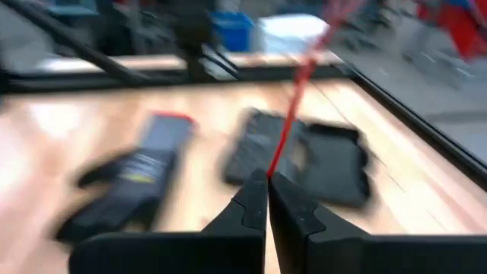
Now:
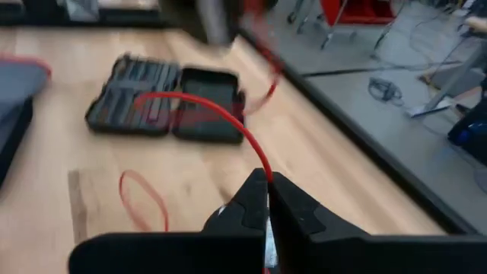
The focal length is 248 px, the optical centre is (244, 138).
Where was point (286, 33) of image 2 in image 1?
[406, 74]
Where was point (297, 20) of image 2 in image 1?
[419, 59]
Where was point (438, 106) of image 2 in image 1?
out of view
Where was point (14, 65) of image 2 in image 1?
[175, 121]
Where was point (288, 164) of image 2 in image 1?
hidden
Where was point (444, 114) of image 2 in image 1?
out of view
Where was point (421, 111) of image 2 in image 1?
out of view
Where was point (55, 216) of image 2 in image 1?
hidden
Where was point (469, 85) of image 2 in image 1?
out of view
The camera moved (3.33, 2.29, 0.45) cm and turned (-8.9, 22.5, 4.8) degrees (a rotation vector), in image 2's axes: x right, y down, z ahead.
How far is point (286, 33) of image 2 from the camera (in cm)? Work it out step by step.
In image 1: (406, 74)
Lens distortion: small
Without the rotation = (406, 74) rotated by (8.9, -22.5, -4.8) degrees = (289, 35)
Shift in x = 289 - 286 = 3 px, too small to triangulate
Estimated depth: about 289.9 cm
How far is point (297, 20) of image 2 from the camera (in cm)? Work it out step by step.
In image 1: (419, 59)
Lens distortion: small
Without the rotation = (419, 59) rotated by (8.9, -22.5, -4.8) degrees = (298, 22)
Shift in y = 22 - 20 = 2 px, too small to triangulate
Estimated depth: about 323.4 cm
